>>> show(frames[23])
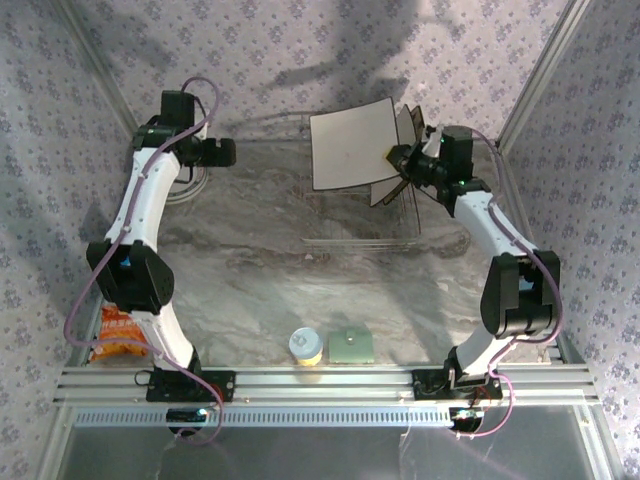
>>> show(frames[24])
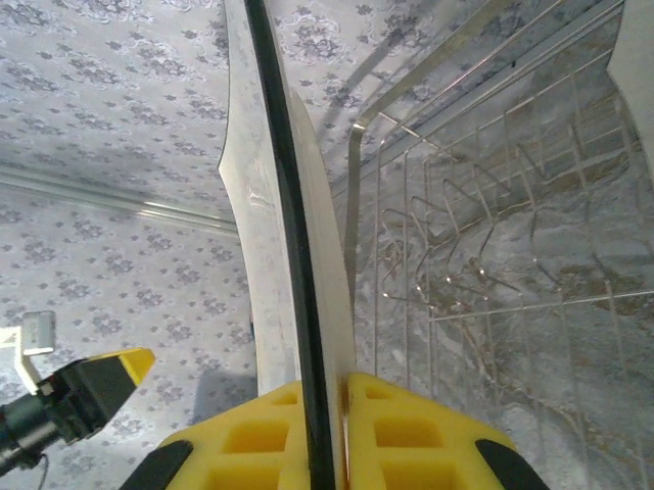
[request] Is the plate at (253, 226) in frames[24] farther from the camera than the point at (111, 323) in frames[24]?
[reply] No
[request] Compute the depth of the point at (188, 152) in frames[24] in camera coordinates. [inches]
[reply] 24.4 in
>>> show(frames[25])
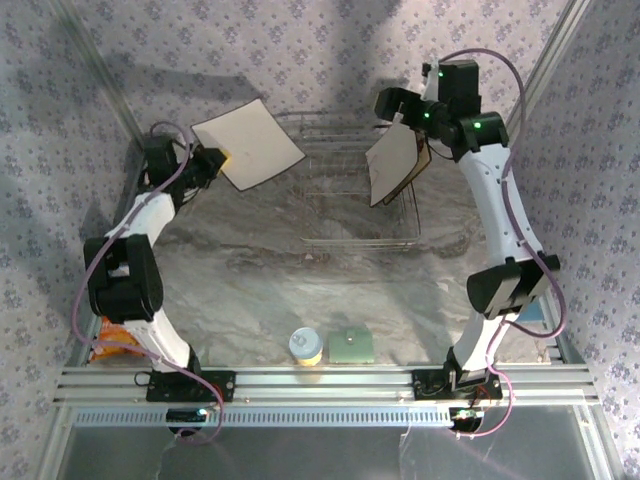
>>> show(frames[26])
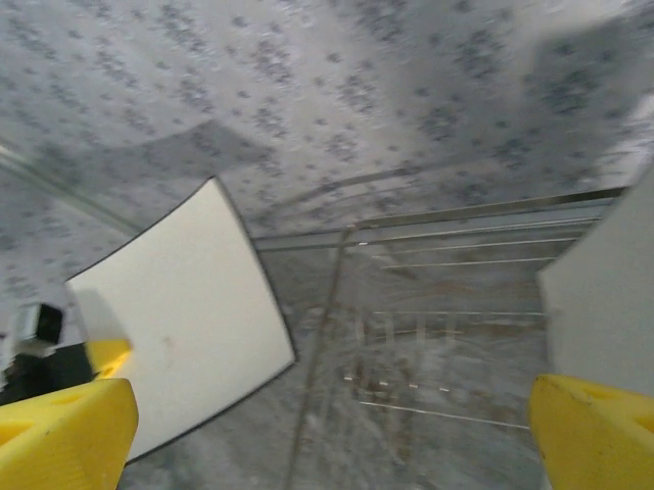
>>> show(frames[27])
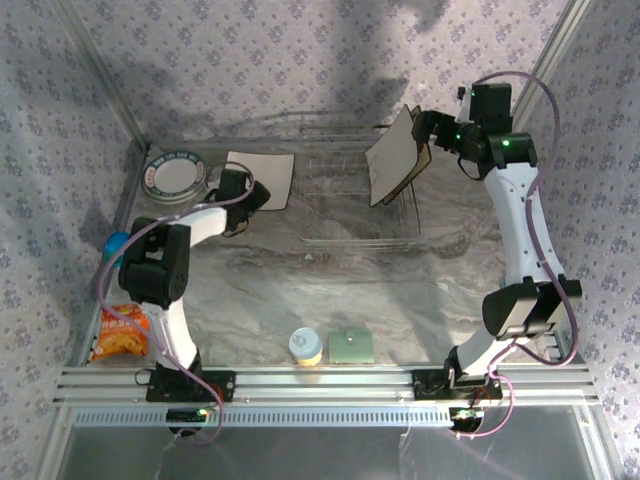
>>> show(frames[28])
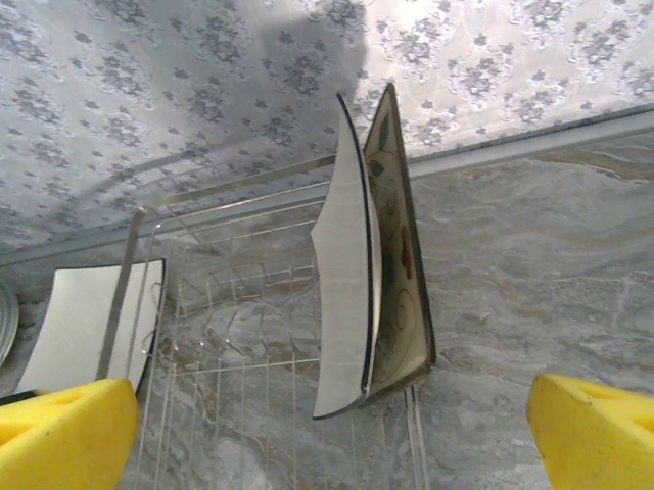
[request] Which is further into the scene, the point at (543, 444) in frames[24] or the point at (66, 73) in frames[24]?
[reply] The point at (66, 73) in frames[24]
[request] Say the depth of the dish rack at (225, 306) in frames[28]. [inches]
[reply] 20.4 in
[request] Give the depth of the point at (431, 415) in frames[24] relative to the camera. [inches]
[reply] 2.8 in
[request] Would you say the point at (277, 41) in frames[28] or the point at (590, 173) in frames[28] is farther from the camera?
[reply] The point at (590, 173) in frames[28]
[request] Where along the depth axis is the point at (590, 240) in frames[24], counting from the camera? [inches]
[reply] 11.3 in
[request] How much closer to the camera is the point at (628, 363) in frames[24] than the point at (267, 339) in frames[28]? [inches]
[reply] 8.8 in
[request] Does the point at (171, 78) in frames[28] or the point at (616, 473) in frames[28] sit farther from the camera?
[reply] The point at (171, 78) in frames[28]
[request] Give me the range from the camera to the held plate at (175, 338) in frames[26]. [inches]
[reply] 15.9 in
